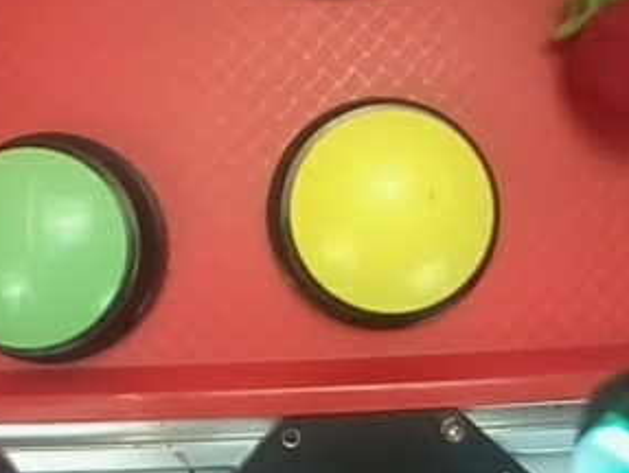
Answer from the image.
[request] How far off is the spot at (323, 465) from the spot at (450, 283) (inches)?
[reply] Measured in 3D, the distance from the spot at (450, 283) to the spot at (323, 465) is 3.3 in.
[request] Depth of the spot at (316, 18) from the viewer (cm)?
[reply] The camera sees the spot at (316, 18) at a depth of 28.7 cm.
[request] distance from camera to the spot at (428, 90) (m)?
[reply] Looking through the camera, the spot at (428, 90) is about 0.287 m away.
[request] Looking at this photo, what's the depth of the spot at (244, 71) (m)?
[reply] The camera is separated from the spot at (244, 71) by 0.286 m.
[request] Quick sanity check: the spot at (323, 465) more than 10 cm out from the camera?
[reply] yes
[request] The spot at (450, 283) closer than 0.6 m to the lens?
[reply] yes
